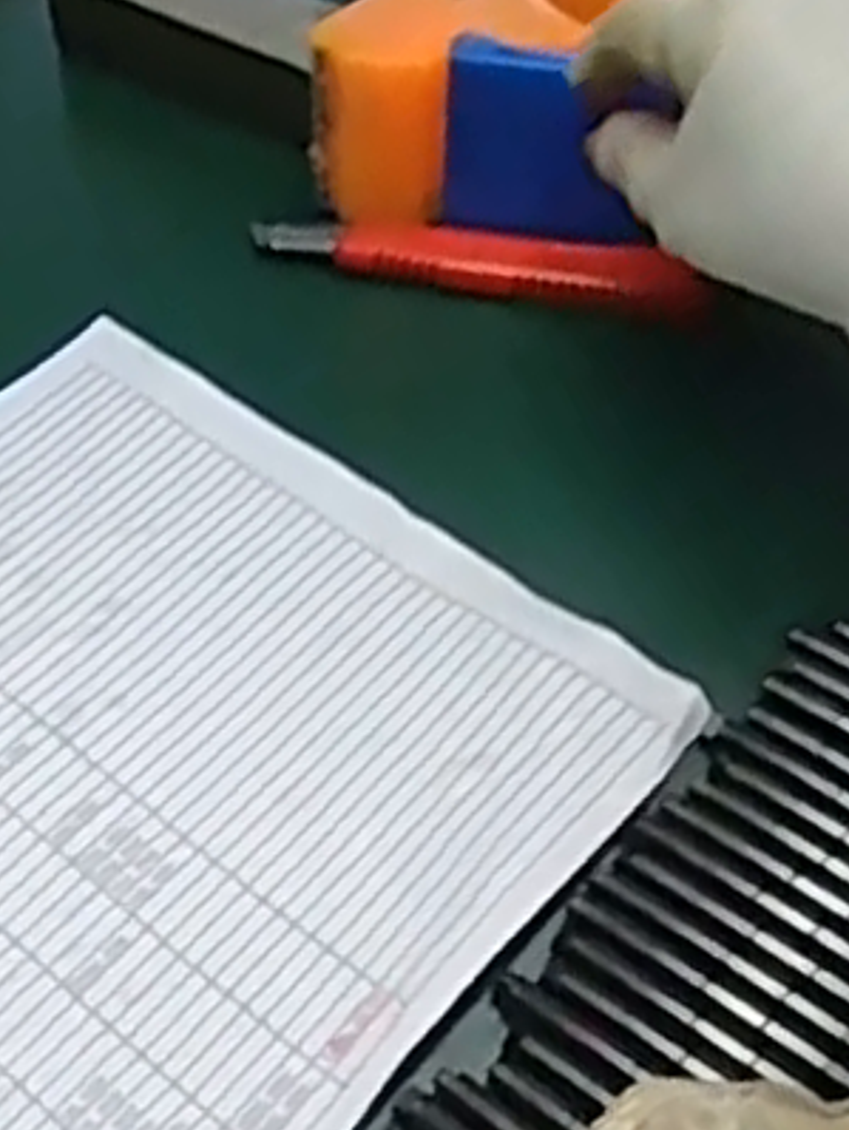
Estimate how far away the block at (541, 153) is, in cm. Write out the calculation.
Edges: (542, 52), (542, 239)
Actual size parallel to the image plane ~ 5.0 cm
Size in the image = 239 - 52 = 187 px
Focal length ~ 1680 px
Depth = focal length * actual size / size in the image = 1680 * 5.0 / 187 = 44.9 cm
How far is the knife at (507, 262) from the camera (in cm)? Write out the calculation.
Edges: (253, 241), (707, 287)
Actual size parallel to the image plane ~ 12.6 cm
Size in the image = sqrt((707 - 253)**2 + (287 - 241)**2) = 456 px
Depth = focal length * actual size / size in the image = 1680 * 12.6 / 456 = 46.4 cm
